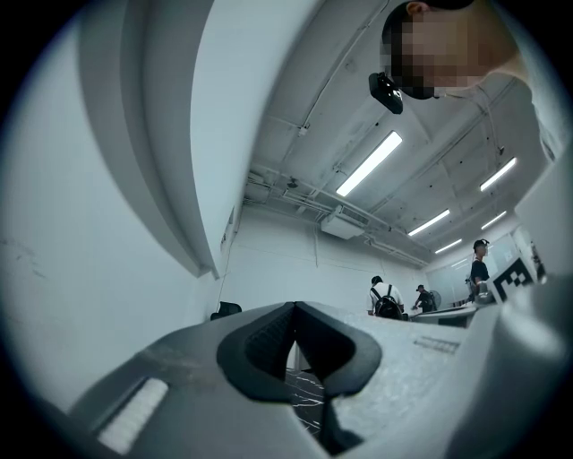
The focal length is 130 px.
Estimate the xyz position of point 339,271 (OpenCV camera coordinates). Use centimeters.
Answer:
(113.1, 86.4, 286.8)

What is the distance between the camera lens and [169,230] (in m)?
0.530

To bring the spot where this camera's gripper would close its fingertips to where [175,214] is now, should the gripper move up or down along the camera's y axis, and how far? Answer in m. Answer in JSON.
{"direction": "up", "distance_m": 0.141}

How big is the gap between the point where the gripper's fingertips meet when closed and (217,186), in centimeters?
73.9

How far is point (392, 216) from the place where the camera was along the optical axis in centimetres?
305.5

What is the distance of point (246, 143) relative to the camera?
102.9 cm

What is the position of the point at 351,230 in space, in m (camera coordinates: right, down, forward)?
(1.382, -0.041, 2.854)

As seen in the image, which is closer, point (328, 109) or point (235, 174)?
point (235, 174)

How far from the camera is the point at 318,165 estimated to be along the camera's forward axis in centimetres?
207.2

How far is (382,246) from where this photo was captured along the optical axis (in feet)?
10.655

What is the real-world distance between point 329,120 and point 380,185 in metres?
1.666

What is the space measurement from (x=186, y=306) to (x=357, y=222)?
3033mm

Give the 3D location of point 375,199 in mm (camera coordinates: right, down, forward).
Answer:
(1921, -742, 2674)

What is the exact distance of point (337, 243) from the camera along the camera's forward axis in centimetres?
323.2

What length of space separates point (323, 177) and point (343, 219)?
0.962 m

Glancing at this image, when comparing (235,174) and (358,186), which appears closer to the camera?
(235,174)

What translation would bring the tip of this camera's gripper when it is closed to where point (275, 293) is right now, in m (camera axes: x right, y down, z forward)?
(-0.239, 0.954, 2.008)

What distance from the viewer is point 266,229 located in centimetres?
261.2

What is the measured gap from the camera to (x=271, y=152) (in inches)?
70.94

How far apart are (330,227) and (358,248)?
52.08 inches

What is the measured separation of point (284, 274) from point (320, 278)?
765mm

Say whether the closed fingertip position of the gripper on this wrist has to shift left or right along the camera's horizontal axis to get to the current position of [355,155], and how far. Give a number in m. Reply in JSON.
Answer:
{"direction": "right", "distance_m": 1.092}

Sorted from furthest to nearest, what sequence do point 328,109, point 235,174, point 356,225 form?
point 356,225, point 328,109, point 235,174

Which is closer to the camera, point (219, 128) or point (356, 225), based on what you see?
point (219, 128)

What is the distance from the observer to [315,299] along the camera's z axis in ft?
7.657

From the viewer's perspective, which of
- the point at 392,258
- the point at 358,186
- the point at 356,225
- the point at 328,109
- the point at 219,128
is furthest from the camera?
the point at 392,258

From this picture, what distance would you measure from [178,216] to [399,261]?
6062 millimetres
